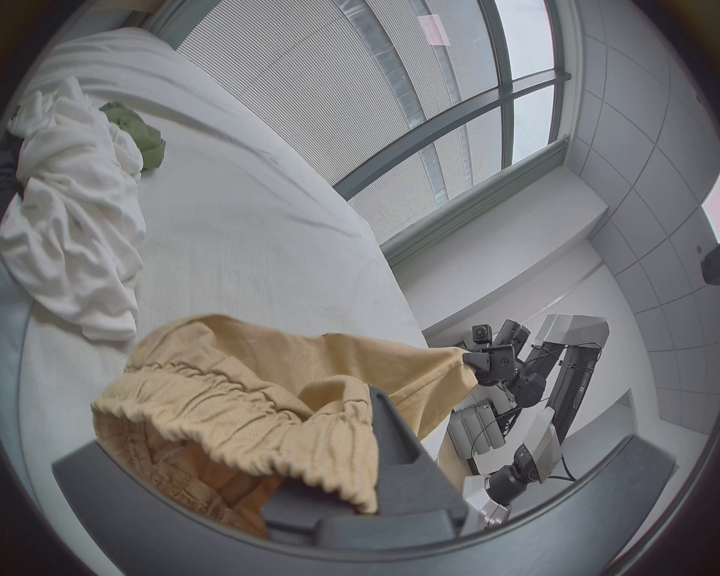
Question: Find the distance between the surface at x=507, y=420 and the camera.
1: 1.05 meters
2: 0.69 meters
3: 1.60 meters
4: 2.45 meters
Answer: 3

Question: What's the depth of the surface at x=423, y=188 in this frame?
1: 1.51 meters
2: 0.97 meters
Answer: 1

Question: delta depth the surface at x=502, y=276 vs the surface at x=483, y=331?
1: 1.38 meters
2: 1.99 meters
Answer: 1

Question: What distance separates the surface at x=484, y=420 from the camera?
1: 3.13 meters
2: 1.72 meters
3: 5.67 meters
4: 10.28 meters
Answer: 2

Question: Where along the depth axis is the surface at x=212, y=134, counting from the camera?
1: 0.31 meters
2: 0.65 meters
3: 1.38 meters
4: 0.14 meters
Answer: 1

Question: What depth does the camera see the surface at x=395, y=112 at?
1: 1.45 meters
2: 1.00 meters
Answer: 2

